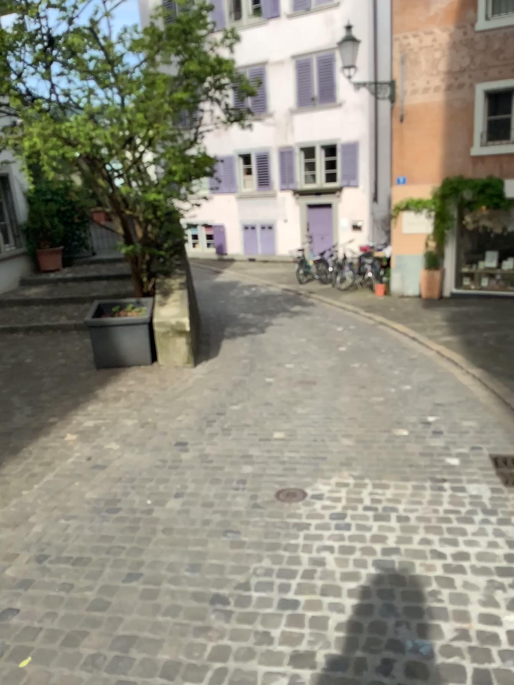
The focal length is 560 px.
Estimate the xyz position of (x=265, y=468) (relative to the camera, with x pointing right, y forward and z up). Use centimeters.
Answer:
(6, 360, -86)

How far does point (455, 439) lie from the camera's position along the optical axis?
392 centimetres

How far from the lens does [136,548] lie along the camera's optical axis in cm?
274

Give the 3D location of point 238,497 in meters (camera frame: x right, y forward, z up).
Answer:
(-0.10, 3.21, -0.93)

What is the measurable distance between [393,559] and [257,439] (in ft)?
5.64

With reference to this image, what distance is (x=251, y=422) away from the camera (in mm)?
4480

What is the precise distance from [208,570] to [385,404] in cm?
264

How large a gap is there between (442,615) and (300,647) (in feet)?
1.87

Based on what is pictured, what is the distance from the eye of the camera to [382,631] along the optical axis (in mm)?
2096

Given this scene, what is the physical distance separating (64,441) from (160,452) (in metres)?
0.83

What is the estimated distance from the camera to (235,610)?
7.45 feet

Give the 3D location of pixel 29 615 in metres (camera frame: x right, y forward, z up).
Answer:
(-0.93, 2.30, -1.15)

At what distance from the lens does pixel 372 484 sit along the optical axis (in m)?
3.29

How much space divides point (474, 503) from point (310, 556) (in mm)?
1000

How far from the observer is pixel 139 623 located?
2223 millimetres

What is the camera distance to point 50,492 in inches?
135

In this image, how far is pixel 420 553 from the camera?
2568 mm
